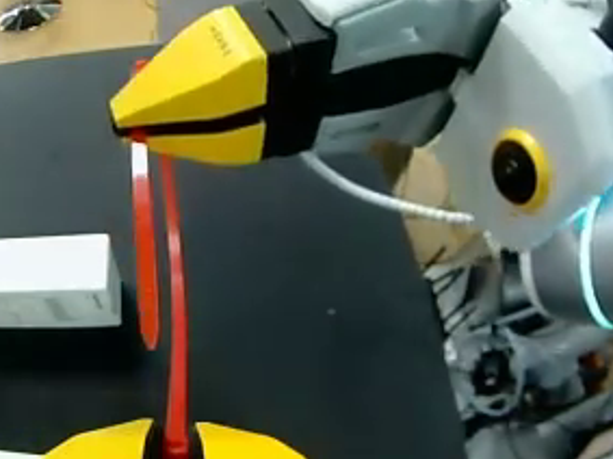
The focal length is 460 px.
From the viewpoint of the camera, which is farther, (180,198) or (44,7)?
(44,7)

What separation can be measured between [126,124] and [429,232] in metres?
1.67

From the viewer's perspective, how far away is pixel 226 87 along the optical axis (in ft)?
0.41

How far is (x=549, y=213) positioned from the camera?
14.3 centimetres

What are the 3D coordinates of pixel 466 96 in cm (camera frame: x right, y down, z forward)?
(6.3, -4.9, 16.3)

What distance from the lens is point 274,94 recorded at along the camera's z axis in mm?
136

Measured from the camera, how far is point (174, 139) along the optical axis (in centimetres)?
13.8

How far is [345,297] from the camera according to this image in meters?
0.58

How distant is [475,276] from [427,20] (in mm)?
1251

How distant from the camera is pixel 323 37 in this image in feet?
0.41

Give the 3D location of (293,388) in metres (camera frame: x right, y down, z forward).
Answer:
(-0.009, 0.180, 0.503)

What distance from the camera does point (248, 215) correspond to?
2.012 feet

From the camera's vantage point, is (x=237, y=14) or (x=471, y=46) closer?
(x=237, y=14)

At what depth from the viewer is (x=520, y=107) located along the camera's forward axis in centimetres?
13.9

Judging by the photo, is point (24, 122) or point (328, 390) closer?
point (328, 390)

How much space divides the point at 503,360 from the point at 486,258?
29.0 cm

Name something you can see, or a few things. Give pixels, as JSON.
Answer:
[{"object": "red tape", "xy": [176, 343]}]

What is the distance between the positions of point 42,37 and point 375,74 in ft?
7.74
